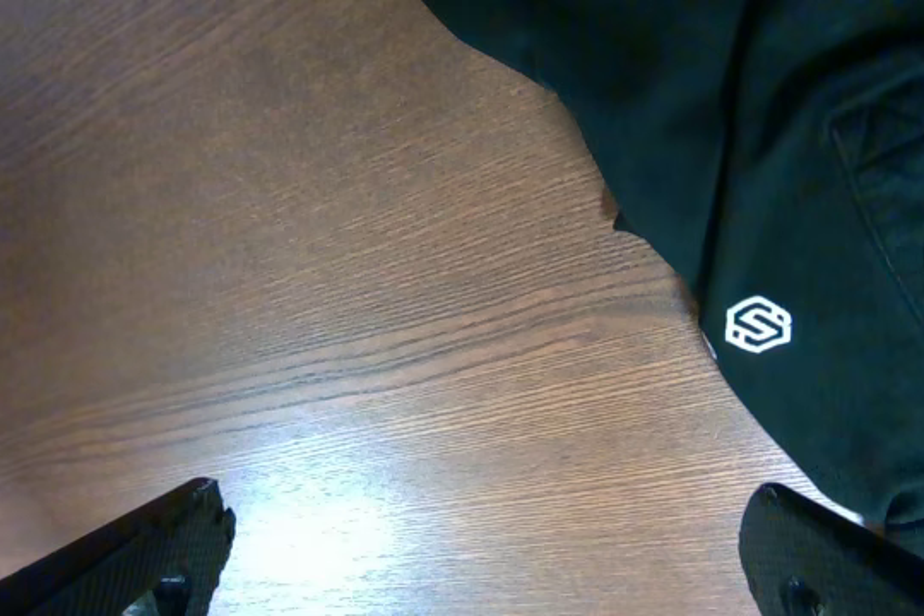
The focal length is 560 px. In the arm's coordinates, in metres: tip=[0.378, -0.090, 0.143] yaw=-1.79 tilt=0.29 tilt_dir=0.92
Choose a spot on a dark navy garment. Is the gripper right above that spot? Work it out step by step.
Dark navy garment: at (810, 127)
Going straight down, the gripper lands at: (582, 285)
Error right in the picture: about 0.069 m
Error up in the picture: about 0.064 m
Picture right, in the arm's axes = (cos(yaw), sin(yaw)) = (cos(-1.79), sin(-1.79)) = (-0.217, -0.976)
Picture up, in the arm's axes = (-sin(yaw), cos(yaw)) = (0.976, -0.217)
Move = error right * picture right + error up * picture up = 0.069 * (-0.217, -0.976) + 0.064 * (0.976, -0.217) = (0.047, -0.081) m
Goal = tip + move = (0.378, -0.090) + (0.047, -0.081) = (0.425, -0.171) m
Length of the move = sqrt(0.047^2 + (-0.081)^2) = 0.094 m
Lined up (within 0.02 m)? 0.094 >= 0.02, so no
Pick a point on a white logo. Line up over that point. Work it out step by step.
White logo: at (757, 319)
Going straight down, the gripper lands at: (582, 285)
Error right in the picture: about 0.065 m
Error up in the picture: about -0.002 m
Picture right, in the arm's axes = (cos(yaw), sin(yaw)) = (cos(-1.79), sin(-1.79)) = (-0.217, -0.976)
Picture up, in the arm's axes = (-sin(yaw), cos(yaw)) = (0.976, -0.217)
Move = error right * picture right + error up * picture up = 0.065 * (-0.217, -0.976) + (-0.002) * (0.976, -0.217) = (-0.016, -0.063) m
Goal = tip + move = (0.378, -0.090) + (-0.016, -0.063) = (0.362, -0.153) m
Length of the move = sqrt((-0.016)^2 + (-0.063)^2) = 0.065 m
Lined up before moving (within 0.02 m)? 0.065 >= 0.02, so no
